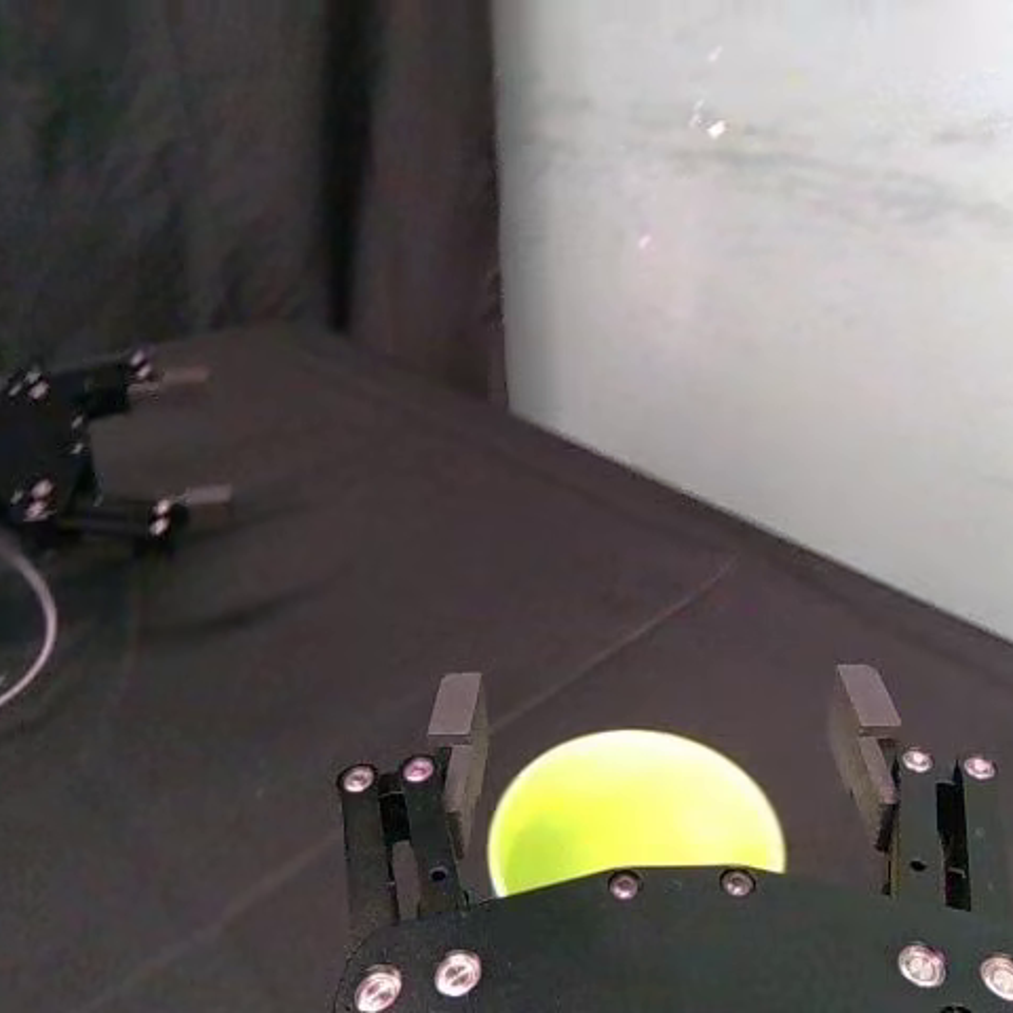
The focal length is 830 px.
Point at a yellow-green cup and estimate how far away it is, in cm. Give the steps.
Location: (636, 815)
Opposite edges: (490, 819), (765, 794)
Size in pixels = sqrt((765 - 490)^2 + (819 - 794)^2) = 276 px
True size: about 6.4 cm
Distance = focal length * true size / size in pixels = 830 * 6.4 / 276 = 19.2 cm
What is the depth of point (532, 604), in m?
0.428
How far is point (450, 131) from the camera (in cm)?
78.6
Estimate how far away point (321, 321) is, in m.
0.845
